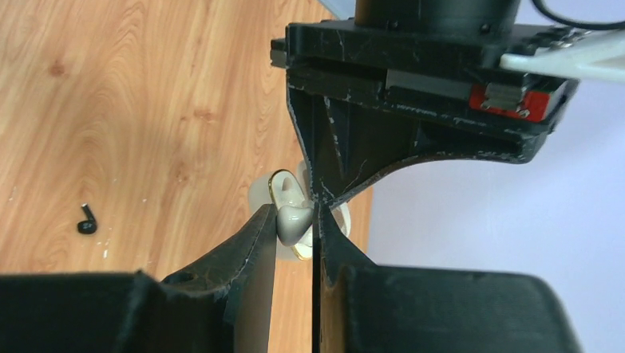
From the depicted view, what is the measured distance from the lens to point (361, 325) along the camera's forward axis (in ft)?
0.100

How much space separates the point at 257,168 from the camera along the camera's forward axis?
52.5cm

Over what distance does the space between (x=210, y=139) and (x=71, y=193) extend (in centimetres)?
17.8

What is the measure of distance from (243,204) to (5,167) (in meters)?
0.271

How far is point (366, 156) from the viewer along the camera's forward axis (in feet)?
0.505

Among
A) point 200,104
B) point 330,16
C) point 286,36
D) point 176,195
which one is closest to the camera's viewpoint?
point 286,36

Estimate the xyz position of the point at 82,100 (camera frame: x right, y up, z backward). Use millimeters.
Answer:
(-247, 82, -357)

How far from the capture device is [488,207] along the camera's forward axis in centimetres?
59.0

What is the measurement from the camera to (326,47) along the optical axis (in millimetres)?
120

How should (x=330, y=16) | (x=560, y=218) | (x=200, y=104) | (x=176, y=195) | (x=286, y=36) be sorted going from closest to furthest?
(x=286, y=36)
(x=176, y=195)
(x=200, y=104)
(x=560, y=218)
(x=330, y=16)

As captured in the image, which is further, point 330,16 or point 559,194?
point 330,16

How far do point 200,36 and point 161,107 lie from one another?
0.124m

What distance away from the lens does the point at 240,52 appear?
518 mm

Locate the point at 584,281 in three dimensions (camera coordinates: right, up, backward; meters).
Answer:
(0.376, -0.146, -0.480)

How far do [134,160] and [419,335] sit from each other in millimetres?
423

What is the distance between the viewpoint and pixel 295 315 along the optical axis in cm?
4.7

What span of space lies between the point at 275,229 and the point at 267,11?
1.747 ft

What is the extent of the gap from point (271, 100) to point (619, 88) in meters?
0.522

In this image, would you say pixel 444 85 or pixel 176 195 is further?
pixel 176 195

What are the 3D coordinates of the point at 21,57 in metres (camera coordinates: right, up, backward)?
(-0.283, 0.115, -0.321)

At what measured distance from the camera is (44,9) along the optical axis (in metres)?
0.337

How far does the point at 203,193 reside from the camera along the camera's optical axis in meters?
0.453

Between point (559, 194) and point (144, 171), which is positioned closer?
point (144, 171)
